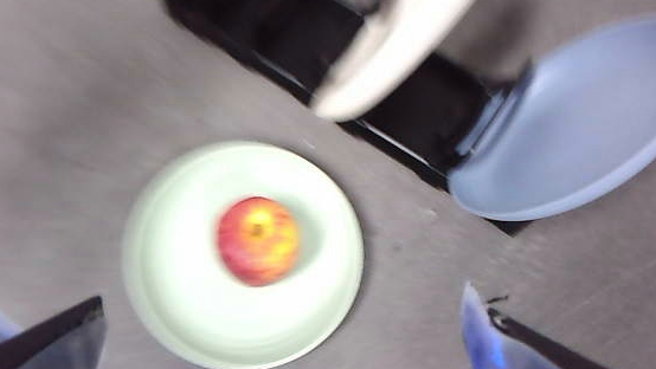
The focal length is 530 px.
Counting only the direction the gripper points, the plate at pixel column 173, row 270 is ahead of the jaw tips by 302 millimetres.
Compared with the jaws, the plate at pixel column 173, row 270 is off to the left.
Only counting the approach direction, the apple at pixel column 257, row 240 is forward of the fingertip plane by 260 millimetres.
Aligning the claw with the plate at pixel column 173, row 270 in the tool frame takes 101 millimetres to the left and 148 millimetres down.
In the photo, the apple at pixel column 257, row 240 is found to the left of the gripper.
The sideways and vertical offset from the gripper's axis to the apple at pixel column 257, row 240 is 24 millimetres to the left and 100 millimetres down.
